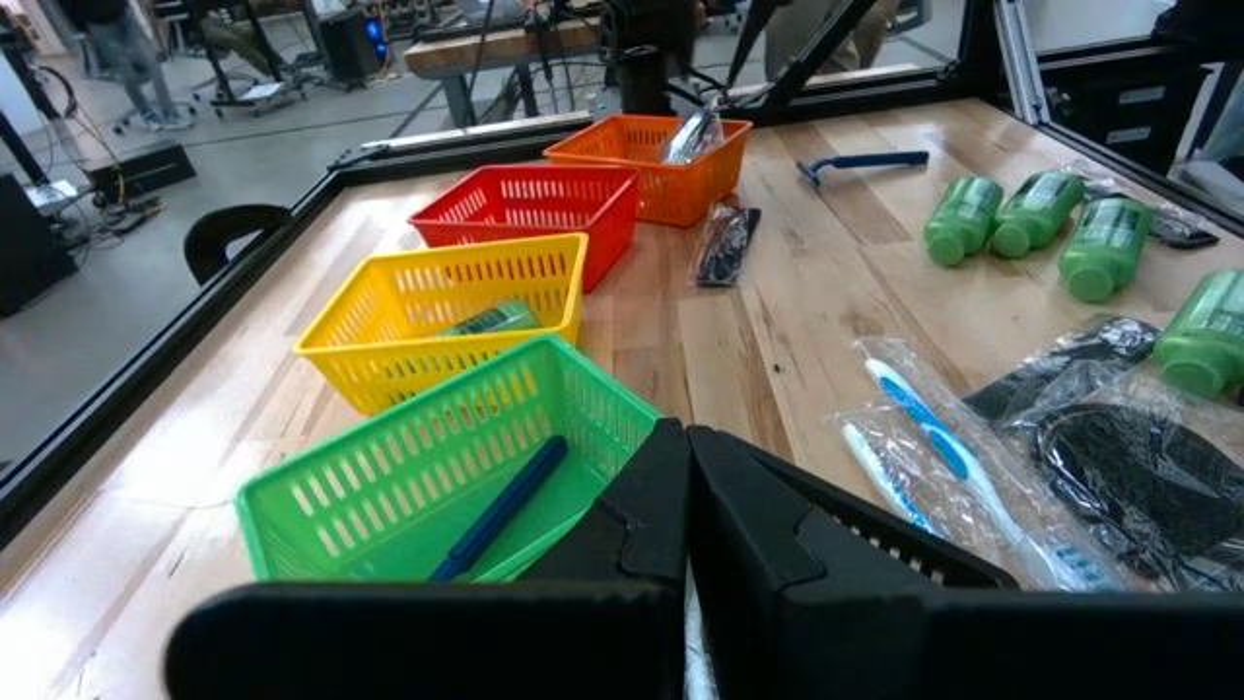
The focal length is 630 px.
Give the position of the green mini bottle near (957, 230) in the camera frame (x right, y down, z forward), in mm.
(237, -90, 448)
